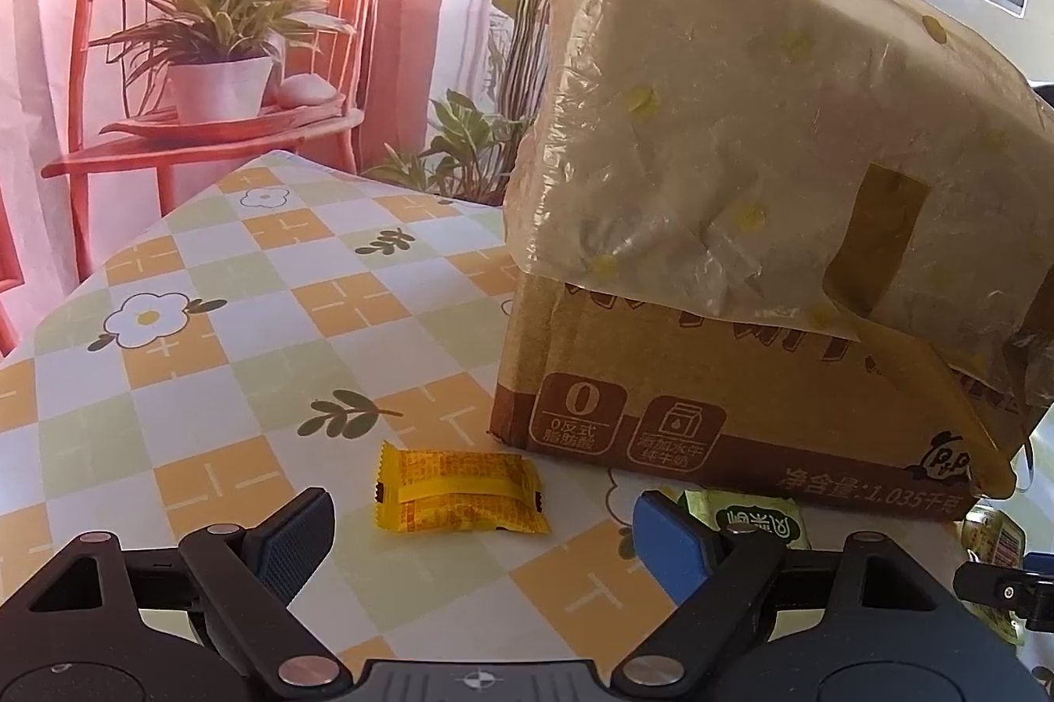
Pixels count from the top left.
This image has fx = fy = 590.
left or right: which way does the yellow packet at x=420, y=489 go to reach the green snack bag at x=716, y=507?
right
is the yellow packet left or right of the cardboard box at x=608, y=379 in this picture?
left
Compared with the cardboard box at x=608, y=379, is the yellow packet down or up in the picture?
down
